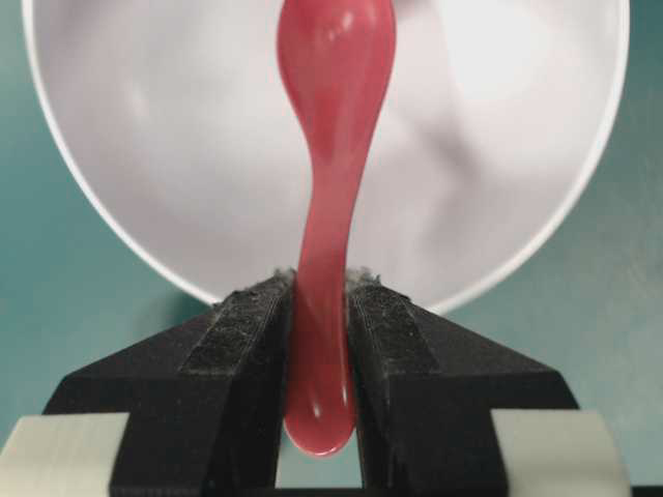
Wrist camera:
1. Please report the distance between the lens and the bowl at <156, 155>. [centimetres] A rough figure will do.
about 21 centimetres
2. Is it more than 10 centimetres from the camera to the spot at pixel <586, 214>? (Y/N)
Y
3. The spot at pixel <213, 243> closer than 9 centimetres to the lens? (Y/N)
N
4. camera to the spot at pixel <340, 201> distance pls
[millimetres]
about 163 millimetres
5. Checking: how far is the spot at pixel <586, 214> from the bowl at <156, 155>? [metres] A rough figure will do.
about 0.15 metres
